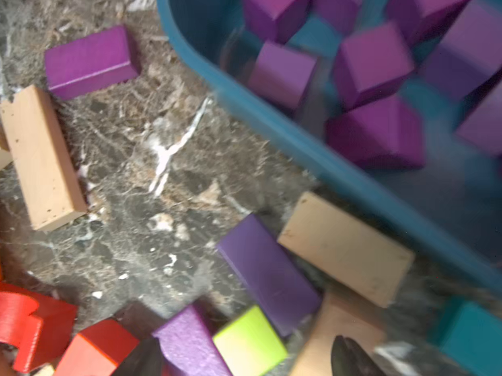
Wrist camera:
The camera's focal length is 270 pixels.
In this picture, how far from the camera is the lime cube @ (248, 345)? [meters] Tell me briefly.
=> The lime cube @ (248, 345) sits 0.148m from the camera.
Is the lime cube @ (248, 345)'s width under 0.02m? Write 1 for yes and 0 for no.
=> 0
